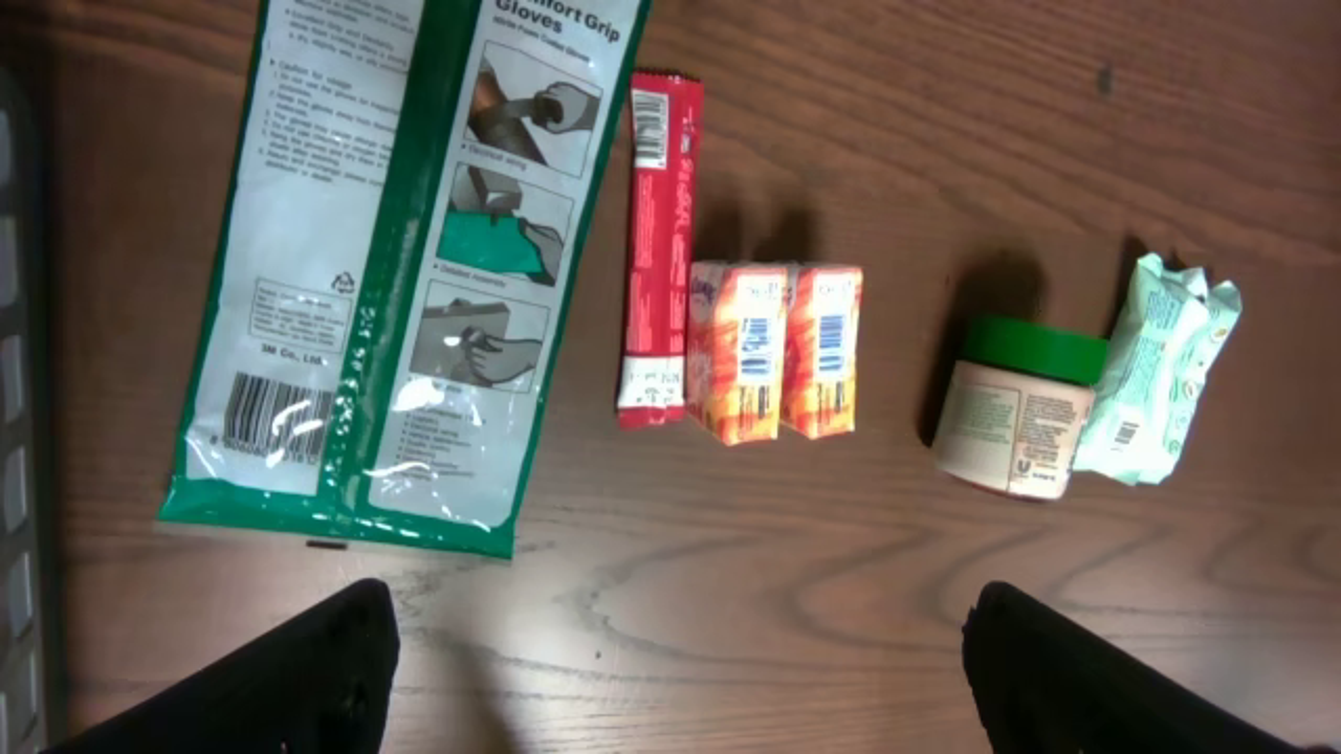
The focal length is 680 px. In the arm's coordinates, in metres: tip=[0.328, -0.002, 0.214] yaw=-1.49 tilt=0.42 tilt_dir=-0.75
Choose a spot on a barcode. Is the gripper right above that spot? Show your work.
Barcode: pixel (277, 417)
Going straight down, the gripper lands at: (519, 373)
Offset right in the picture ~ -0.093 m
Offset up in the picture ~ -0.014 m
Picture right, in the arm's axes = (cos(yaw), sin(yaw)) = (cos(-1.49), sin(-1.49)) = (0.081, -0.997)
Picture up, in the arm's axes = (-sin(yaw), cos(yaw)) = (0.997, 0.081)
Move = offset right * picture right + offset up * picture up = -0.093 * (0.081, -0.997) + (-0.014) * (0.997, 0.081) = (-0.021, 0.092) m
Target = tip + move = (0.328, -0.002) + (-0.021, 0.092) = (0.307, 0.090) m
Length of the move = sqrt((-0.021)**2 + 0.092**2) = 0.094 m
Lined up (within 0.02 m)? 0.094 >= 0.02, so no
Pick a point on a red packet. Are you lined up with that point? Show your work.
Red packet: pixel (667, 93)
Going straight down, the gripper lands at: (519, 373)
Offset right in the picture ~ 0.067 m
Offset up in the picture ~ 0.120 m
Picture right, in the arm's axes = (cos(yaw), sin(yaw)) = (cos(-1.49), sin(-1.49)) = (0.081, -0.997)
Picture up, in the arm's axes = (-sin(yaw), cos(yaw)) = (0.997, 0.081)
Move = offset right * picture right + offset up * picture up = 0.067 * (0.081, -0.997) + 0.120 * (0.997, 0.081) = (0.125, -0.057) m
Target = tip + move = (0.328, -0.002) + (0.125, -0.057) = (0.453, -0.059) m
Length of the move = sqrt(0.125**2 + (-0.057)**2) = 0.137 m
Lined up (within 0.02 m)? 0.137 >= 0.02, so no
